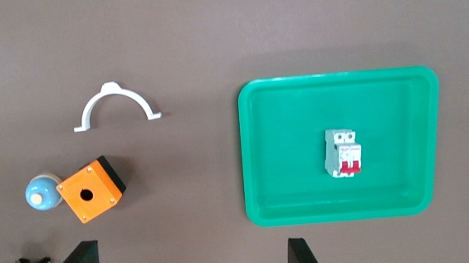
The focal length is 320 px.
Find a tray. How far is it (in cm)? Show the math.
Location: (388, 105)
Edges: (242, 154), (435, 139)
Size in pixels = √((435 − 242)² + (154 − 139)²) = 194 px
Real size ≈ 32.7 cm
Depth = focal length × real size / size in pixels = 320 × 32.7 / 194 = 53.9 cm
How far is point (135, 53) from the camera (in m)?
0.541
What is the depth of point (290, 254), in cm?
14.3
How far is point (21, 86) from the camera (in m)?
0.553
